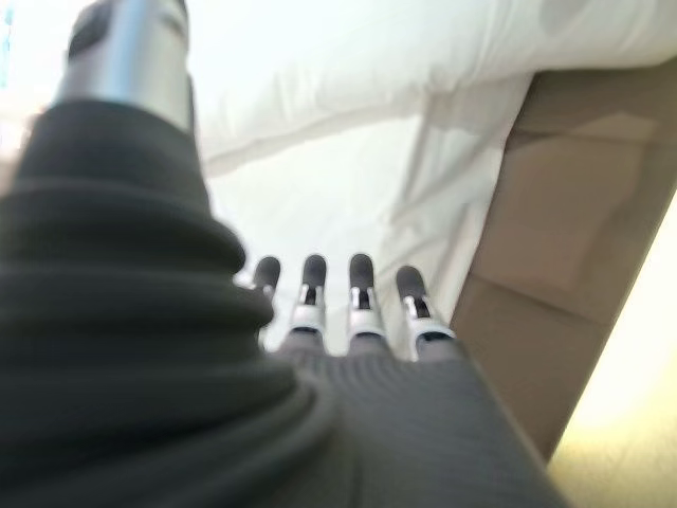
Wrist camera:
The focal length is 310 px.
### dist the spot at pixel (x=72, y=119) to the spot at pixel (x=483, y=149) in millimetres? No need to be exact. Spell it out.
Four hundred forty-six millimetres.

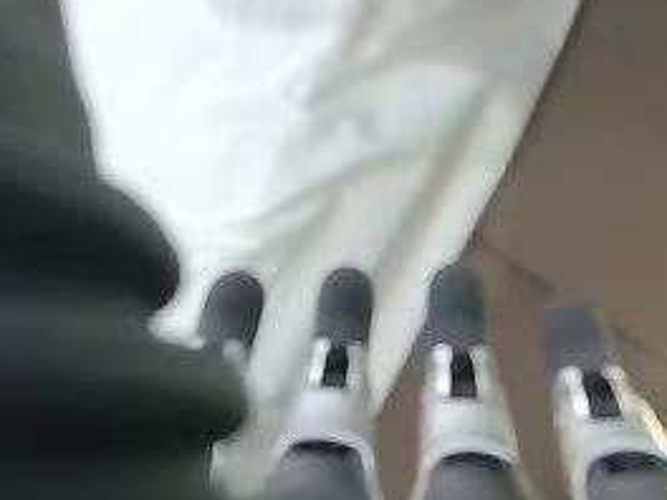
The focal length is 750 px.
### dist the spot at pixel (x=625, y=236) to the spot at pixel (x=572, y=137) in millimetres? No need to be exact. Spell it out.
Sixty-nine millimetres.

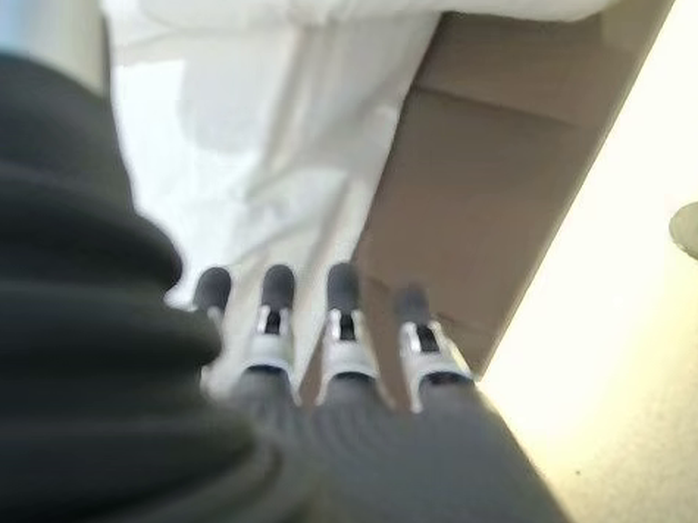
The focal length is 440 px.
### dist the spot at pixel (x=278, y=147) to the spot at pixel (x=334, y=269) in millimetres? No need to be exact. Spell it out.
Two hundred thirty-one millimetres.

